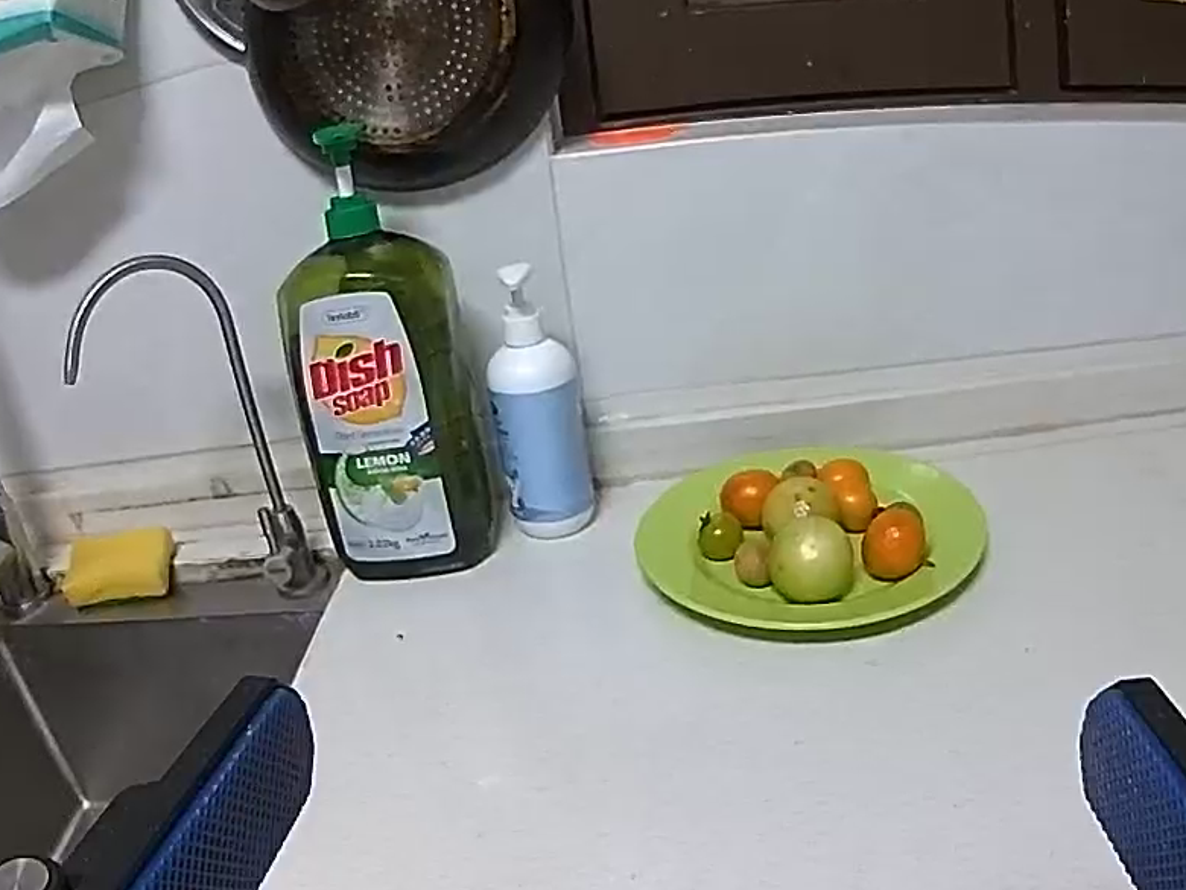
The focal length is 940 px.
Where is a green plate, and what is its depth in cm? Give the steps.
Location: (941, 565)
Edges: (633, 548), (988, 543)
Size in pixels = √((988 − 633)² + (548 − 543)²) = 355 px
Physical size ≈ 21.9 cm
Distance = focal length × physical size ÷ size in pixels = 940 × 21.9 ÷ 355 = 58.0 cm
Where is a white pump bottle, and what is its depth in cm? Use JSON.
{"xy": [542, 429], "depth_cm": 60.1}
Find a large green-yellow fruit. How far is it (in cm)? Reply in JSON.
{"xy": [809, 562], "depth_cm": 50.7}
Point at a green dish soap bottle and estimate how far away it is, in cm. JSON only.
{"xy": [390, 396], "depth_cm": 54.8}
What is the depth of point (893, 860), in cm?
35.1
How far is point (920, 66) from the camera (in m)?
0.69
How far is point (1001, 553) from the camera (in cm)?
56.1
